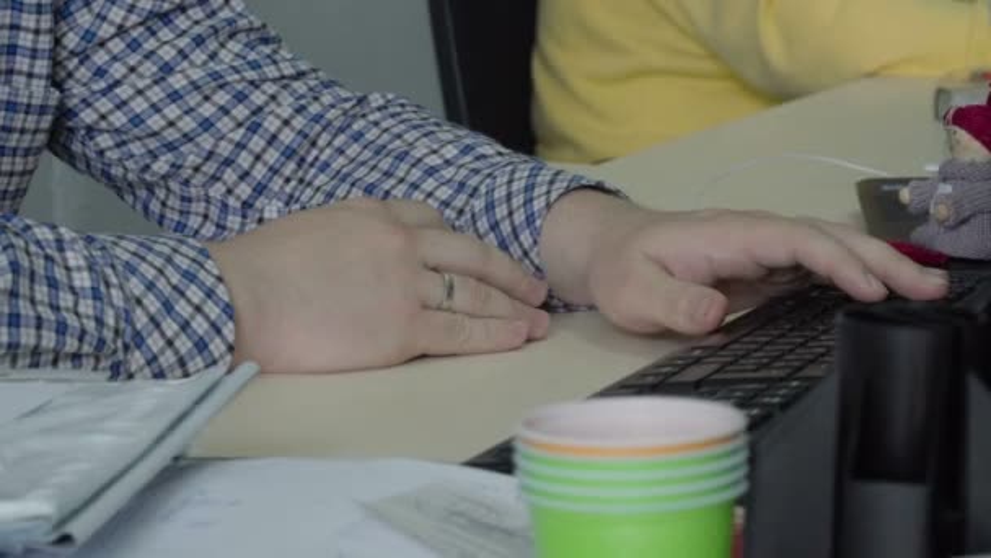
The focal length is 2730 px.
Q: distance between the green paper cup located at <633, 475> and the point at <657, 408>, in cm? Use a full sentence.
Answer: The direct distance between the green paper cup located at <633, 475> and the point at <657, 408> works out to 4.5 cm.
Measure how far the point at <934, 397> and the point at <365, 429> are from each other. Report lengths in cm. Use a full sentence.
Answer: From the point at <934, 397> to the point at <365, 429> it is 42.7 cm.
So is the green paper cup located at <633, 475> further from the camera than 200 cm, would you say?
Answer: no
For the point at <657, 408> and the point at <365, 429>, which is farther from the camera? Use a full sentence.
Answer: From the camera's viewpoint, the farther of the point at <657, 408> and the point at <365, 429> is the point at <365, 429>.
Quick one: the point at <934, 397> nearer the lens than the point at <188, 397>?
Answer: yes
